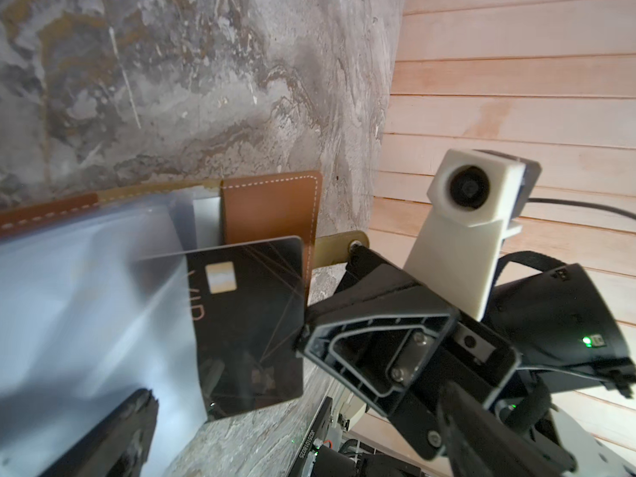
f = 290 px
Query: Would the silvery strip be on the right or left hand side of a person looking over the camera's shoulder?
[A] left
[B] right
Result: A
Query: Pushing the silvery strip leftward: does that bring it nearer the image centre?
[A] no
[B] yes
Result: A
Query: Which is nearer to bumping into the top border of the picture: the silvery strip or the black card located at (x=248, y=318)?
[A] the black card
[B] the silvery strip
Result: B
